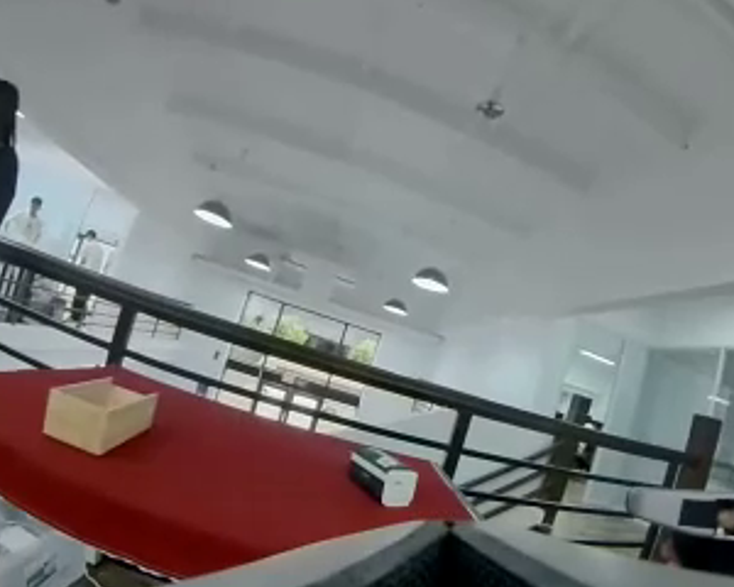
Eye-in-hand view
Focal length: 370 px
### What's the range from the camera to the surface at x=473, y=223? No need to be exact.
About 5.4 meters.

### Which is farther from the spot the photo was taken from, the surface at x=228, y=125 or the surface at x=600, y=157?
The surface at x=228, y=125, I'd say.

### From the white ribbed ceiling @ x=392, y=30, how far is the surface at x=546, y=483? No need to be exact. Not visible? Then just say missing.
Somewhere around 4.4 meters.

